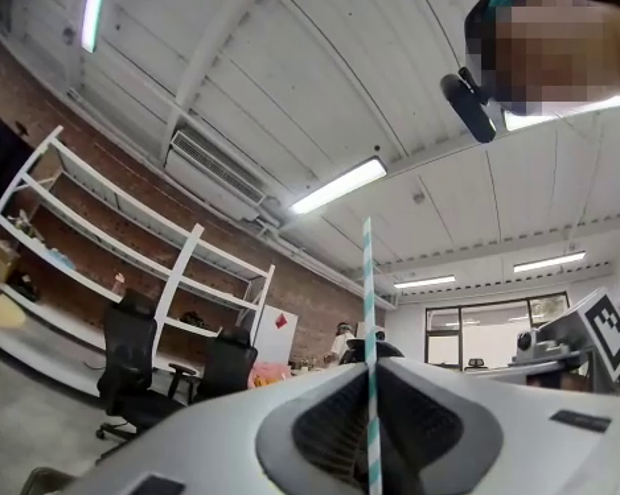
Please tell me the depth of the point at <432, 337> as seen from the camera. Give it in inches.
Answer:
Around 139.3 in.
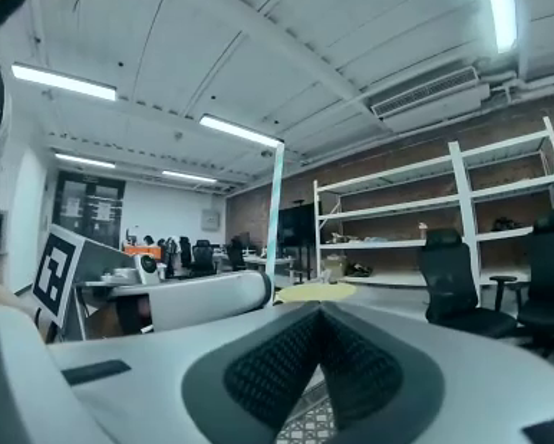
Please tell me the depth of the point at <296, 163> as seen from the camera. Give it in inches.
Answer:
Around 156.8 in.
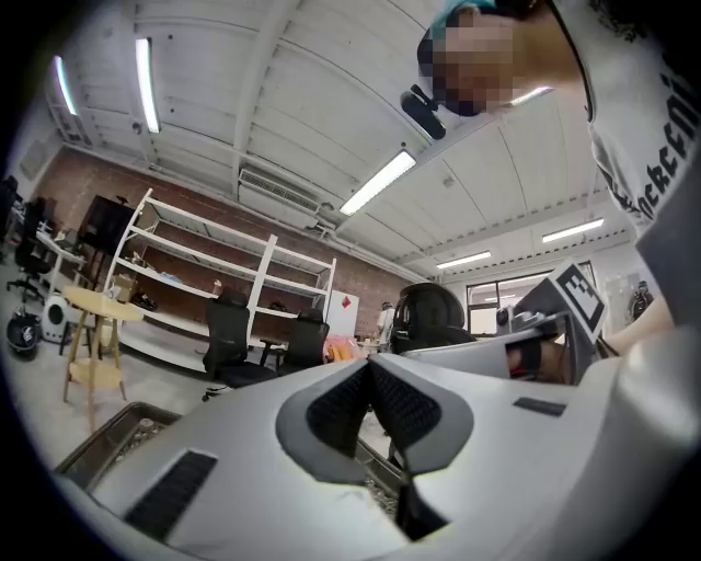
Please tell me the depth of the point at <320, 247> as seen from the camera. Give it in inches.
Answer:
Around 114.1 in.
